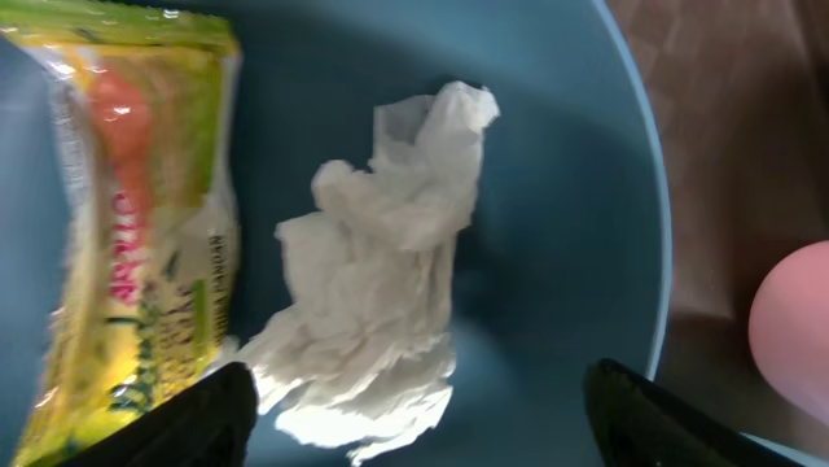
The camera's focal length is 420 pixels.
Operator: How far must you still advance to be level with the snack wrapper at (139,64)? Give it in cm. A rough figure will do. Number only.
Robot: 4
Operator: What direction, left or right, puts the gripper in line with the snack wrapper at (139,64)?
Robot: left
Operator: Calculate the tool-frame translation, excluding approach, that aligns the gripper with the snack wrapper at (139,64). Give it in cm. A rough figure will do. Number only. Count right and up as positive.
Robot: [-7, 6]
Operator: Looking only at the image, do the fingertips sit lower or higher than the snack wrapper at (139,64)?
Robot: lower
